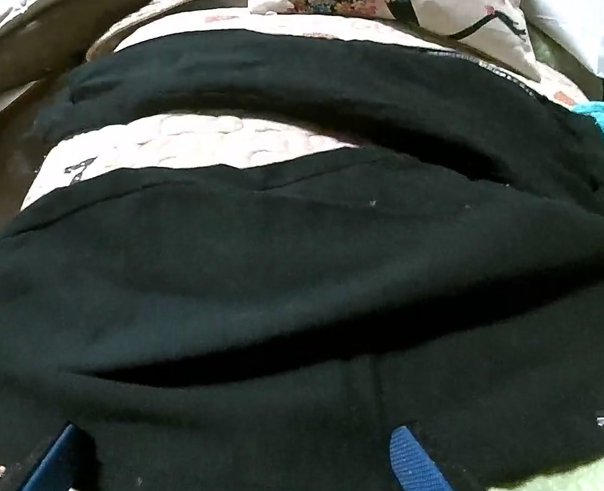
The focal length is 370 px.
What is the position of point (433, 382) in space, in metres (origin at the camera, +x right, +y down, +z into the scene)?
(0.047, 0.045, 0.115)

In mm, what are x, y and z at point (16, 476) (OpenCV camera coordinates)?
(-68, 54, 55)

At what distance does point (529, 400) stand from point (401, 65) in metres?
0.266

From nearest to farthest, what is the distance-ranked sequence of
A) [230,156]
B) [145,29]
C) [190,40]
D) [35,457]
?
[35,457]
[230,156]
[190,40]
[145,29]

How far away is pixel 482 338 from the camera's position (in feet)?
0.415

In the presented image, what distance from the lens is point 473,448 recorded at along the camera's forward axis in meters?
0.099

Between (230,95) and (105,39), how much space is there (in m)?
0.305

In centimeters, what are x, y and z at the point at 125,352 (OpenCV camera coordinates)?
(-5.7, 3.3, 10.5)

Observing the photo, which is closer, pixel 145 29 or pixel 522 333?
pixel 522 333

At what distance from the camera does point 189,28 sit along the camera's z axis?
33.2 cm

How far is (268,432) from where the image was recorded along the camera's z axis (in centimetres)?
9.8

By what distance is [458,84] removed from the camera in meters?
0.272

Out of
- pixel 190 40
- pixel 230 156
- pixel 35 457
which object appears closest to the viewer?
pixel 35 457

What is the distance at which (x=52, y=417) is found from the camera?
0.092m

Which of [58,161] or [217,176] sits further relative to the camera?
[58,161]

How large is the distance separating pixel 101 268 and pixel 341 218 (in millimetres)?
96

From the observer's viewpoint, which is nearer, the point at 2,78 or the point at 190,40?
the point at 190,40

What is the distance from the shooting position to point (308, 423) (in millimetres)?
100

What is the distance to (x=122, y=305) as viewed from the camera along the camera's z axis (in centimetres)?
11.9

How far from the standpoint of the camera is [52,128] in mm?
233

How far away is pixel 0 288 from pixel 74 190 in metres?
0.058

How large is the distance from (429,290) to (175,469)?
0.100 metres

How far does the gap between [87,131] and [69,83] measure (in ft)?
0.337
